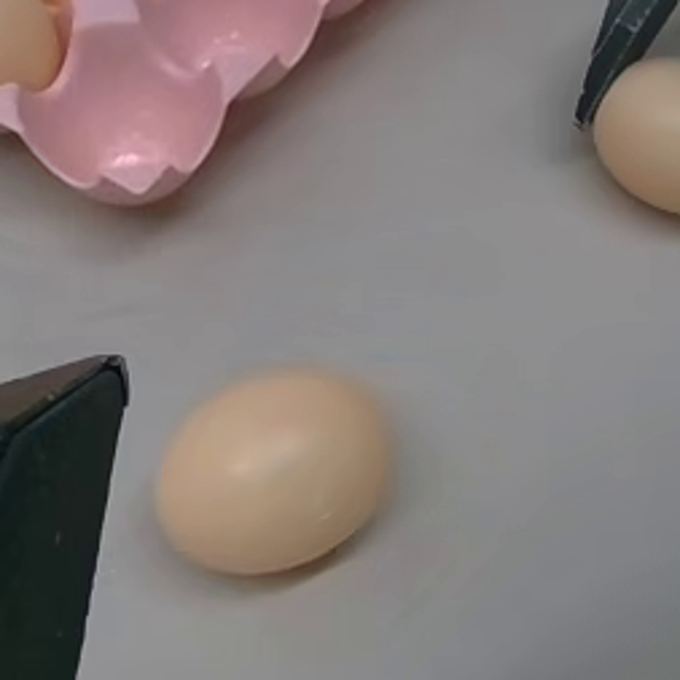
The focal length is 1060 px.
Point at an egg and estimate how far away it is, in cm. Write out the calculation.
Position in the image: (278, 469)
Endpoints: (156, 512), (388, 434)
Size in pixels = √((388 - 156)² + (512 - 434)²) = 245 px
Physical size ≈ 4.8 cm
Depth = focal length × physical size / size in pixels = 1060 × 4.8 / 245 = 20.8 cm
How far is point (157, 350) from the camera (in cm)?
24.4
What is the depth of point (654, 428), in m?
0.244
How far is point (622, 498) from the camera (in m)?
0.231
